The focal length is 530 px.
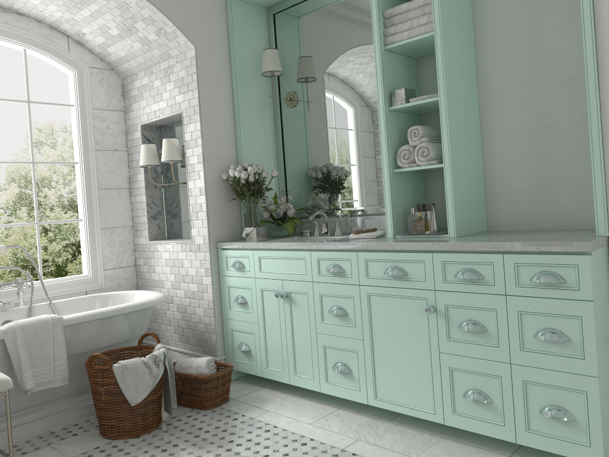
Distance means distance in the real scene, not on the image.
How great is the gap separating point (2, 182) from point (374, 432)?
818 centimetres

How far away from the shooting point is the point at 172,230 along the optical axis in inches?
196

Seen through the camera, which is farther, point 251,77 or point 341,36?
point 251,77

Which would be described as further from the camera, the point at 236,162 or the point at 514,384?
the point at 236,162

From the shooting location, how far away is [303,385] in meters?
3.73

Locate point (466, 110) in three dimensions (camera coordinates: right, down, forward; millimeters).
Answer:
(1032, -606, 3354)

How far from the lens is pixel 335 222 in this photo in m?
4.37

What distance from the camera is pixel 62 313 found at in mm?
4306

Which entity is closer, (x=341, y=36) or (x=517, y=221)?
(x=517, y=221)

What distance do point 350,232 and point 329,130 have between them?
88 centimetres

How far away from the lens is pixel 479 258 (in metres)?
2.78

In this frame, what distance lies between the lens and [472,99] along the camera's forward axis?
3.42 meters

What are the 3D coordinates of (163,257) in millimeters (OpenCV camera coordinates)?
(-1273, 462, 4769)

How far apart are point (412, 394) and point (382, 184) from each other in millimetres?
1585

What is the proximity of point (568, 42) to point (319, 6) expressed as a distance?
2.05 m

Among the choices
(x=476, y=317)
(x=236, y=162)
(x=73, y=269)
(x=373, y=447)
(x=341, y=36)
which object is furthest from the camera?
(x=73, y=269)

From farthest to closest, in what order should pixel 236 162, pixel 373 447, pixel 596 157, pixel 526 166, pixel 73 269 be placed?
pixel 73 269, pixel 236 162, pixel 526 166, pixel 373 447, pixel 596 157

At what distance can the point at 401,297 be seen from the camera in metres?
3.13

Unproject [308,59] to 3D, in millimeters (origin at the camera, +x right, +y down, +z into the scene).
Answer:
(33, -1258, 4508)

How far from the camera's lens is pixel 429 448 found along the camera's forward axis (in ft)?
9.63

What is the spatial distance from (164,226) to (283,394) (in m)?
2.03

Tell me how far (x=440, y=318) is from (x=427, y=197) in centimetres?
109

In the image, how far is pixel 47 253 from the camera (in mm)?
9406
